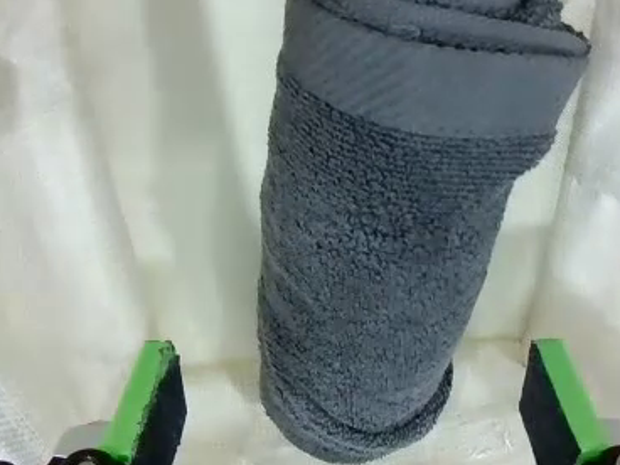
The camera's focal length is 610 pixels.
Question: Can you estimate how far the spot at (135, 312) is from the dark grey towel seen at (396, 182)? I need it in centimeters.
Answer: 15.3 cm

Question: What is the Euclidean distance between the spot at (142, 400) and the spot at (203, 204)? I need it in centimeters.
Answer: 12.1 cm

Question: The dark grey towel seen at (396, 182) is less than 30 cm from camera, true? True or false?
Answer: true

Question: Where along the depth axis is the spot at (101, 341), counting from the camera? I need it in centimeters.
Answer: 22.6 cm

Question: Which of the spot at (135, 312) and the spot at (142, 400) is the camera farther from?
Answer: the spot at (135, 312)

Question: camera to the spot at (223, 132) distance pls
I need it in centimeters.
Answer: 21.9 cm

